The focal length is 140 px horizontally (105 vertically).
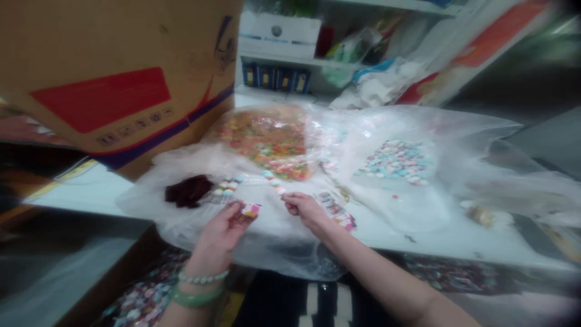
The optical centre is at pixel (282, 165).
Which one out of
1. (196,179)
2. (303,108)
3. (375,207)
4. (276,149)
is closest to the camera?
(196,179)

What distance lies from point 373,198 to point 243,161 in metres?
0.496

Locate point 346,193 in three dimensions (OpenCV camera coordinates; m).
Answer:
(0.227, 0.131, 0.510)

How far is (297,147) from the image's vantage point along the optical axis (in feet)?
2.101

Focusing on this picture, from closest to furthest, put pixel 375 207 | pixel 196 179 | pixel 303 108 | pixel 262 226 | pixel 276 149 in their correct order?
pixel 262 226 < pixel 196 179 < pixel 375 207 < pixel 276 149 < pixel 303 108

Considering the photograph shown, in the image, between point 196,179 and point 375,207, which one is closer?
point 196,179

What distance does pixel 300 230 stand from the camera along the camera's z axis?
36.4cm

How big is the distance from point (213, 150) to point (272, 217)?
358 millimetres

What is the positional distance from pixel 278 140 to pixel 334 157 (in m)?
0.270

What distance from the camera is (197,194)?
0.427 metres

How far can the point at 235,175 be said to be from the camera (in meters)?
0.507

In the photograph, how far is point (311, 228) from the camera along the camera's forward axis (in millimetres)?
316

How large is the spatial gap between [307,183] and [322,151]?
7.47 inches

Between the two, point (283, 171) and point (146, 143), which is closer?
point (146, 143)

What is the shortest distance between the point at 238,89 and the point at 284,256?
1437 millimetres

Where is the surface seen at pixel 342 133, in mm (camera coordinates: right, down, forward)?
(255, -177, 606)

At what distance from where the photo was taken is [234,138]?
635 millimetres

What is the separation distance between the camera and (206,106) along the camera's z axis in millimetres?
550

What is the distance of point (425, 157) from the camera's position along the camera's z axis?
0.627m

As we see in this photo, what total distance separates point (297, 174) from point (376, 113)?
0.490m

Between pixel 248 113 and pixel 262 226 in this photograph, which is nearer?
pixel 262 226

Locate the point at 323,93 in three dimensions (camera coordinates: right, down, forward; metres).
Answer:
(0.338, -0.782, 1.184)

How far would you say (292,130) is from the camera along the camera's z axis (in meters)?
0.692
